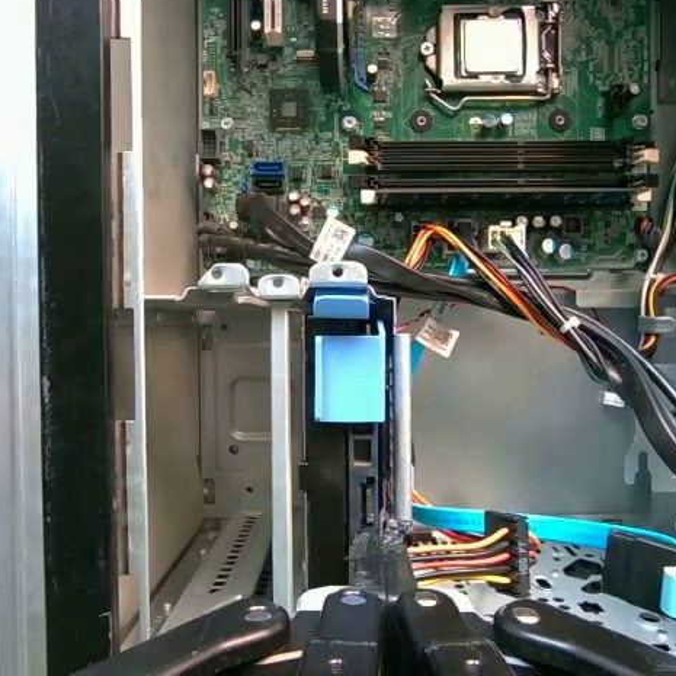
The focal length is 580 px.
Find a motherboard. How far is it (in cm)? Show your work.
Location: (480, 108)
Edges: (204, 125), (652, 125)
Apparent size = 652 − 204 = 448 px
True size ≈ 24.2 cm
Distance from the camera = focal length × true size / apparent size = 580 × 24.2 / 448 = 31.3 cm
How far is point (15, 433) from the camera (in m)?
0.33
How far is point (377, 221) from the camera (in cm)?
30.9
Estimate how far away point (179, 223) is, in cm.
28.2
